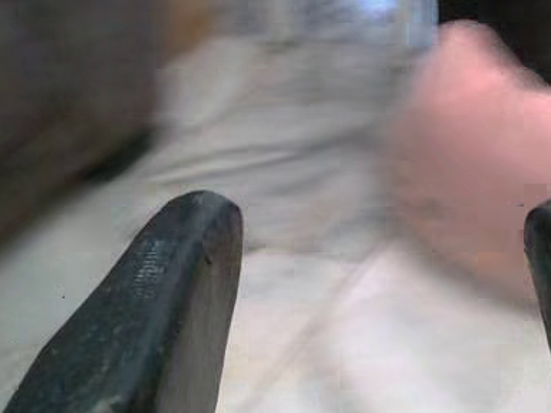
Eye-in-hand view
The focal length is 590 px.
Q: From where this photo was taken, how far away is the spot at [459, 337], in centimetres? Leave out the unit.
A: 77.0
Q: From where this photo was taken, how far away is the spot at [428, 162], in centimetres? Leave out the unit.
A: 74.6
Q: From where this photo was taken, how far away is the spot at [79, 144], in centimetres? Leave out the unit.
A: 88.4
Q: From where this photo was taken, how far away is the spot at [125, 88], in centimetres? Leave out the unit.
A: 89.5
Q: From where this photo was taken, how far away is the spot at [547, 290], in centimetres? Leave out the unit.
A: 9.0
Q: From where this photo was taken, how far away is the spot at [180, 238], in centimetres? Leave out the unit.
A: 8.0
